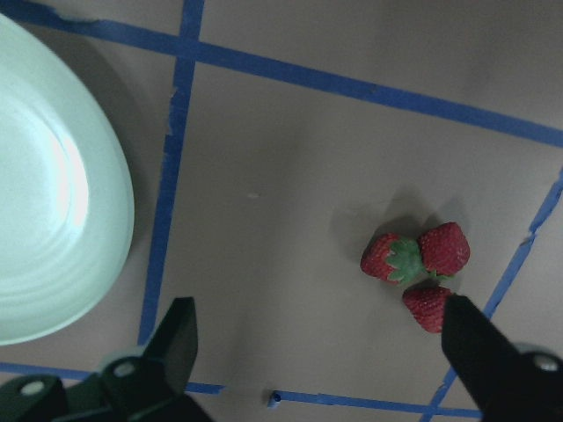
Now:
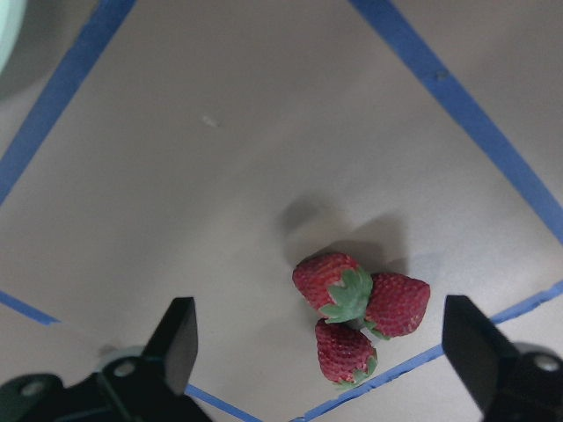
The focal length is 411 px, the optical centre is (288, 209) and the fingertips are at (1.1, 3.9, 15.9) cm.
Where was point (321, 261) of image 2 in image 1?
[372, 246]
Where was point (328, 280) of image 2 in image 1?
[382, 255]
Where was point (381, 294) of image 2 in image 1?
[427, 247]
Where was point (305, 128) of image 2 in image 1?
[314, 167]
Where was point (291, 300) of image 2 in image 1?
[373, 287]
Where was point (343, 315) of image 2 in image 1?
[406, 273]
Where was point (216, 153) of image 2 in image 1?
[267, 212]
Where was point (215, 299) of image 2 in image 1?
[320, 316]
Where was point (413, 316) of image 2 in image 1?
[457, 250]
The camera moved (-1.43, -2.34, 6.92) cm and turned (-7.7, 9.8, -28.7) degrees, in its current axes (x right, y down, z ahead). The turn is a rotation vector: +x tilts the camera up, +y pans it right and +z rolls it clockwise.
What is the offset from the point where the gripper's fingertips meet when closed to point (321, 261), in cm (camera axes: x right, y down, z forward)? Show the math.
In image 1: (372, 246)
Lens distortion: small
Corrected for the turn = (372, 246) rotated by (7.7, -9.8, 28.7) degrees = (289, 210)
Shift in y = 210 − 261 = -51 px
Pixels from centre = 210 − 209 = 1 px
Depth = (focal length × move down − pixels from centre × move ahead) ÷ shift = (411 × (-2.34) − 1 × 6.92) ÷ (-51) = (-961.74 − 6.92) ÷ (-51) = -968.66 ÷ (-51) = 19.0 cm
Right of the camera = (x − centre x) × depth ÷ focal length = (321 − 288) × 19.0 ÷ 411 = 1.5 cm
Down from the camera = (y − centre y) × depth ÷ focal length = (261 − 209) × 19.0 ÷ 411 = 2.4 cm
From the fingertips = (right, down, depth) − fingertips = (1.5, 2.4, 19.0) − (1.1, 3.9, 15.9) = (0.4, -1.5, 3.1) cm
Between the fingers? no
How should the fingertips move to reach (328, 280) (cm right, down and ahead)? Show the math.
In image 1: (382, 255)
Lens distortion: small
Corrected for the turn = (382, 255) rotated by (7.7, -9.8, 28.7) degrees = (293, 223)
Shift in y = 223 − 280 = -57 px
Pixels from centre = 223 − 209 = 14 px
Depth = (focal length × move down − pixels from centre × move ahead) ÷ shift = (411 × (-2.34) − 14 × 6.92) ÷ (-57) = (-961.74 − 96.88) ÷ (-57) = -1058.62 ÷ (-57) = 18.6 cm
Right of the camera = (x − centre x) × depth ÷ focal length = (328 − 288) × 18.6 ÷ 411 = 1.8 cm
Down from the camera = (y − centre y) × depth ÷ focal length = (280 − 209) × 18.6 ÷ 411 = 3.2 cm
From the fingertips = (right, down, depth) − fingertips = (1.8, 3.2, 18.6) − (1.1, 3.9, 15.9) = (0.7, -0.7, 2.7) cm
Between the fingers? no
